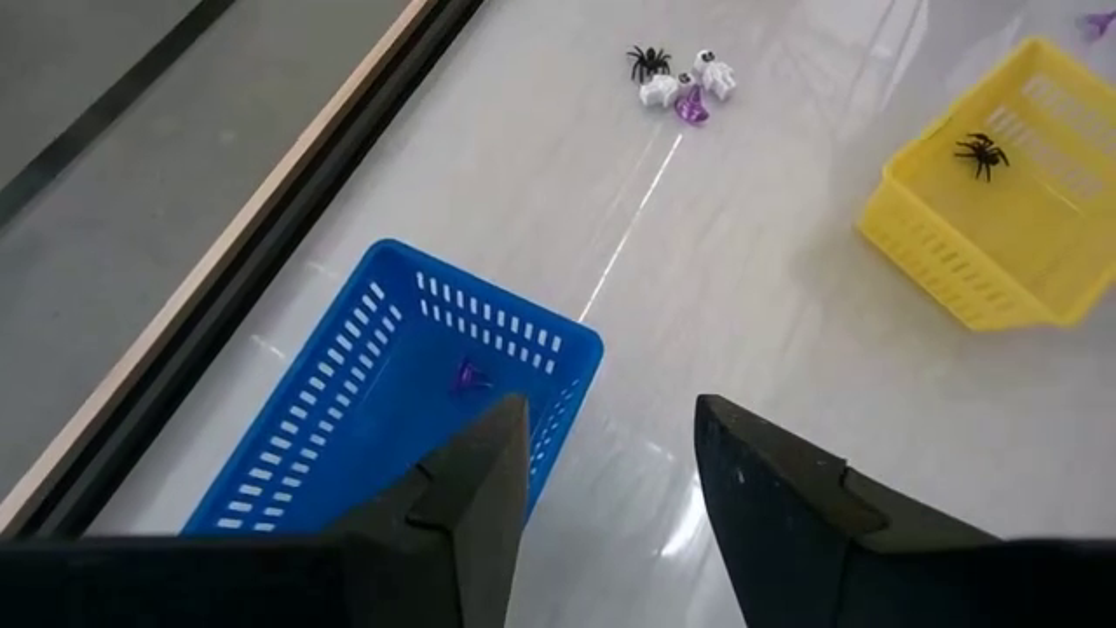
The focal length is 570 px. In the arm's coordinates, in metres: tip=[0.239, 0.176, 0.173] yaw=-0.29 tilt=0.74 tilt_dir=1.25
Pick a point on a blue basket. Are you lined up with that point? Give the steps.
Blue basket: at (377, 410)
Going straight down, the gripper lands at: (574, 499)
Offset right in the picture ≈ -0.098 m
Offset up in the picture ≈ 0.041 m
Picture right, in the arm's axes = (cos(yaw), sin(yaw)) = (cos(-0.29), sin(-0.29)) = (0.958, -0.286)
Picture up, in the arm's axes = (-sin(yaw), cos(yaw)) = (0.286, 0.958)
Move = offset right · picture right + offset up · picture up = -0.098 · (0.958, -0.286) + 0.041 · (0.286, 0.958) = (-0.082, 0.067) m
New position = tip + move = (0.239, 0.176) + (-0.082, 0.067) = (0.157, 0.243) m
Distance to move = √((-0.082)² + 0.067²) = 0.106 m
Lined up (within 0.02 m)? 0.106 ≥ 0.02, so no
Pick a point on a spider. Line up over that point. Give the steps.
Spider: at (980, 156)
Going straight down, the gripper lands at: (574, 499)
Offset right in the picture ≈ 0.258 m
Offset up in the picture ≈ 0.205 m
Picture right, in the arm's axes = (cos(yaw), sin(yaw)) = (cos(-0.29), sin(-0.29)) = (0.958, -0.286)
Picture up, in the arm's axes = (-sin(yaw), cos(yaw)) = (0.286, 0.958)
Move = offset right · picture right + offset up · picture up = 0.258 · (0.958, -0.286) + 0.205 · (0.286, 0.958) = (0.306, 0.123) m
New position = tip + move = (0.239, 0.176) + (0.306, 0.123) = (0.545, 0.299) m
Distance to move = √(0.306² + 0.123²) = 0.330 m
Lined up before the move (within 0.02 m)? 0.330 ≥ 0.02, so no
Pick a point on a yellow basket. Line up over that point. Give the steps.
Yellow basket: at (1001, 199)
Going straight down, the gripper lands at: (574, 499)
Offset right in the picture ≈ 0.267 m
Offset up in the picture ≈ 0.177 m
Picture right, in the arm's axes = (cos(yaw), sin(yaw)) = (cos(-0.29), sin(-0.29)) = (0.958, -0.286)
Picture up, in the arm's axes = (-sin(yaw), cos(yaw)) = (0.286, 0.958)
Move = offset right · picture right + offset up · picture up = 0.267 · (0.958, -0.286) + 0.177 · (0.286, 0.958) = (0.306, 0.093) m
New position = tip + move = (0.239, 0.176) + (0.306, 0.093) = (0.545, 0.269) m
Distance to move = √(0.306² + 0.093²) = 0.320 m
Lined up before the move (within 0.02 m)? 0.320 ≥ 0.02, so no
